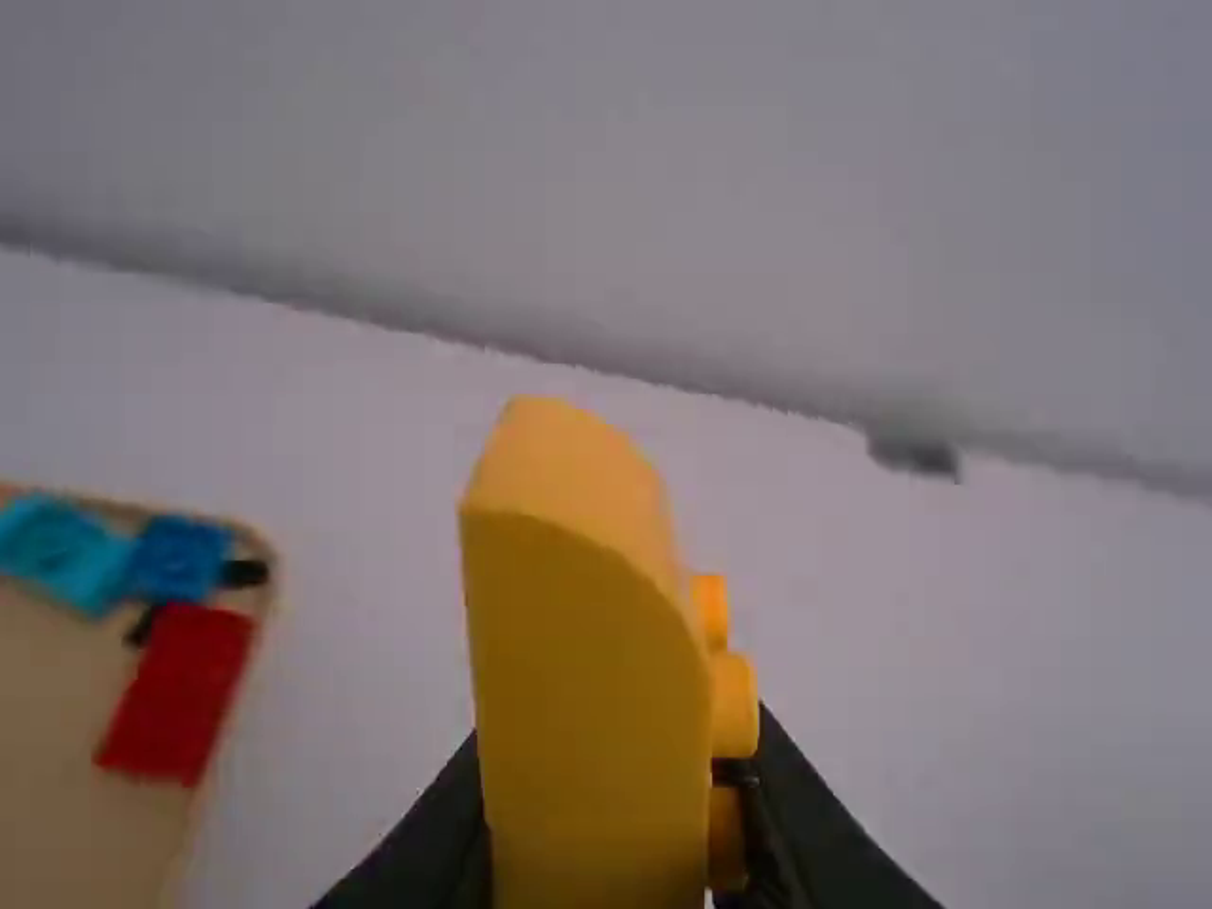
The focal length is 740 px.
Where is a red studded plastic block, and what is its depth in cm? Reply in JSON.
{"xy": [165, 724], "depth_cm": 27.7}
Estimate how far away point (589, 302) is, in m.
0.454
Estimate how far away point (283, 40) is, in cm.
34.0
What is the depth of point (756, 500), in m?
0.437
